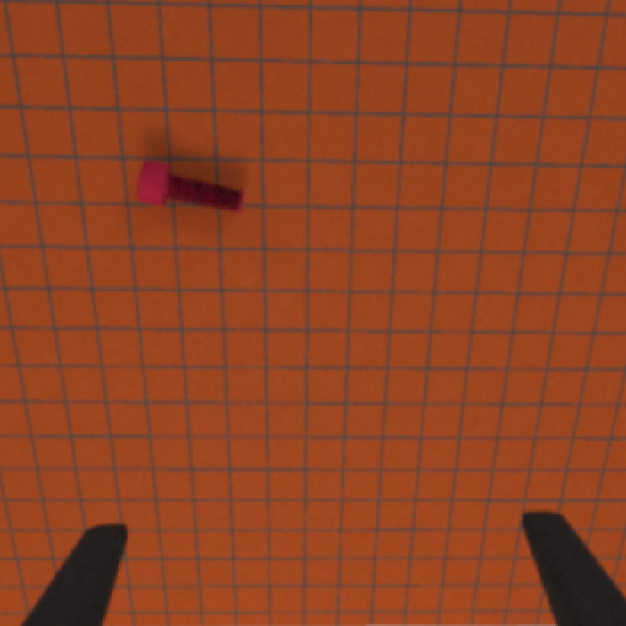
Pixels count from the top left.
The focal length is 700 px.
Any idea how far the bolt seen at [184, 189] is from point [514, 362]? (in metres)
0.156 metres
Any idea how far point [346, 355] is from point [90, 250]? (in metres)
0.113 metres
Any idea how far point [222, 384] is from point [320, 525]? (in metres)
0.088 metres
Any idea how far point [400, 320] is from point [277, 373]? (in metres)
0.058 metres
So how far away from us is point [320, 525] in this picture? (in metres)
0.331 metres
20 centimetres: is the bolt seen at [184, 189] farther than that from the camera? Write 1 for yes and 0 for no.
1
